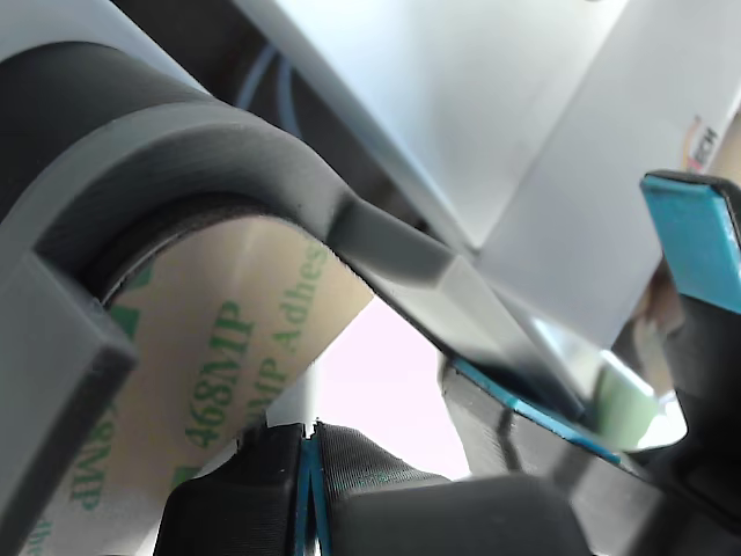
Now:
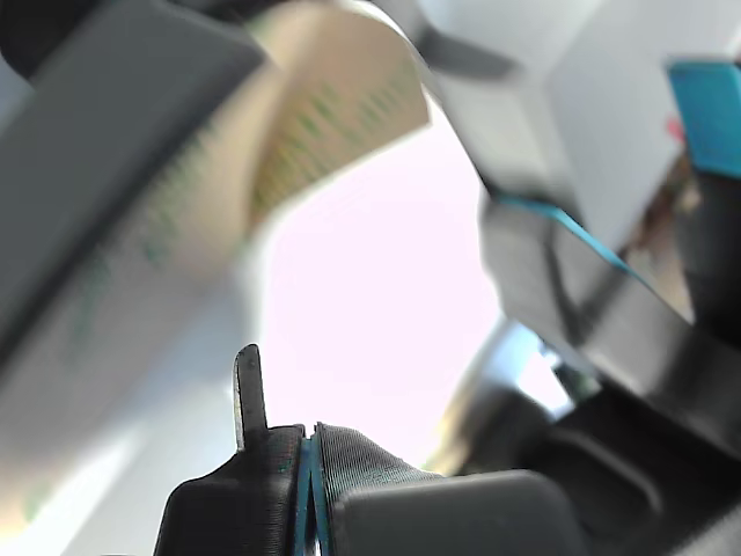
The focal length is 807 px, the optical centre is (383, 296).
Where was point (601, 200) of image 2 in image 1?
[601, 282]
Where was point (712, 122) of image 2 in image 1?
[695, 251]
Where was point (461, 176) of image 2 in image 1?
[411, 349]
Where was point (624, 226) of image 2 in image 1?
[625, 308]
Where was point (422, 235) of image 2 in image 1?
[372, 411]
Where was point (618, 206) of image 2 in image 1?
[619, 287]
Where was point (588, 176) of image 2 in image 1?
[588, 256]
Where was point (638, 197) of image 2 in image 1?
[639, 277]
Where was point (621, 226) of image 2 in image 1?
[621, 308]
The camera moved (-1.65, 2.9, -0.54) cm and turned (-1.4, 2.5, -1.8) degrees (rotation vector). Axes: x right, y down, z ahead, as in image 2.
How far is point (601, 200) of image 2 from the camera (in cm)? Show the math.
In image 1: (601, 282)
Lens distortion: too large to triangulate
Estimated depth: about 32.4 cm
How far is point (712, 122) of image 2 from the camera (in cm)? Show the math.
In image 1: (695, 251)
Lens distortion: too large to triangulate
Estimated depth: about 16.7 cm
